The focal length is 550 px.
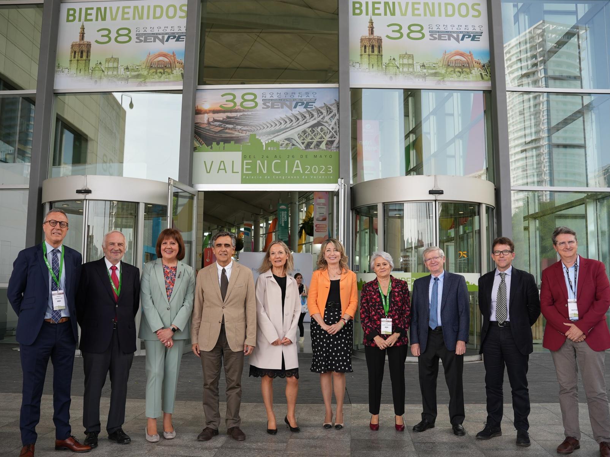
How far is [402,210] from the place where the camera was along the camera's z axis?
850 centimetres

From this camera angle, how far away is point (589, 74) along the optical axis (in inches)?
391

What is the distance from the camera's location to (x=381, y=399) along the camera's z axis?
5.73m

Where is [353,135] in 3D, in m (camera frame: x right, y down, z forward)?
(0.84, -1.61, 9.54)

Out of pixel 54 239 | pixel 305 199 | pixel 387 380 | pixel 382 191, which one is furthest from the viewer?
pixel 305 199

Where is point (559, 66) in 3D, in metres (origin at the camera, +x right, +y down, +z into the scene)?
(4.57, -2.92, 9.90)

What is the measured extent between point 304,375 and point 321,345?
2498mm

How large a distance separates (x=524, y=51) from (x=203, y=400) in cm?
858

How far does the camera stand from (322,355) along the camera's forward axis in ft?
15.3

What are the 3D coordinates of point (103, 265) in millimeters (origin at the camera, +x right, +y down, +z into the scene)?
(-1563, 288, 4286)

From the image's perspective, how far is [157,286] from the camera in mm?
4379

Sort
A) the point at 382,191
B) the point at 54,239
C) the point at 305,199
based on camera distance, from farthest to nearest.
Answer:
the point at 305,199 → the point at 382,191 → the point at 54,239

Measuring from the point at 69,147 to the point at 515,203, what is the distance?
26.0 feet

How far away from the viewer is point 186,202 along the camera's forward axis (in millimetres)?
9001

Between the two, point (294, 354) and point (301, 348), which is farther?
point (301, 348)

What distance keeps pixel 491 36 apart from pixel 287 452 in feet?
27.5

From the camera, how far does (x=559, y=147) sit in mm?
9694

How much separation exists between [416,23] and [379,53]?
860mm

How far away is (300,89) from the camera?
985 centimetres

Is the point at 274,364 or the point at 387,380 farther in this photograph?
the point at 387,380

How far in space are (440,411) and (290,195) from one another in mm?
8898

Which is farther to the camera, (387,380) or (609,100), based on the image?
(609,100)

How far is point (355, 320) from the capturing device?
346 inches
